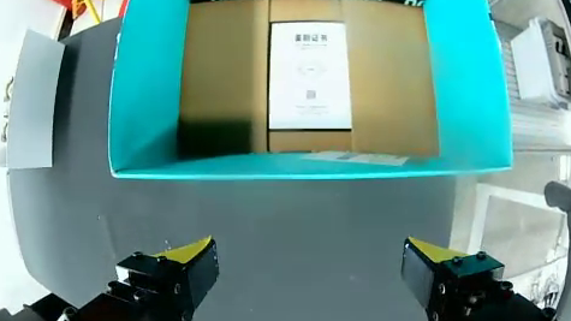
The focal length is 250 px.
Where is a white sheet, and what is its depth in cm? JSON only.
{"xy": [309, 77], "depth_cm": 34.5}
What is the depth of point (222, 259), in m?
0.35
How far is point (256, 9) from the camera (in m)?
0.34
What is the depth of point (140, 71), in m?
0.23
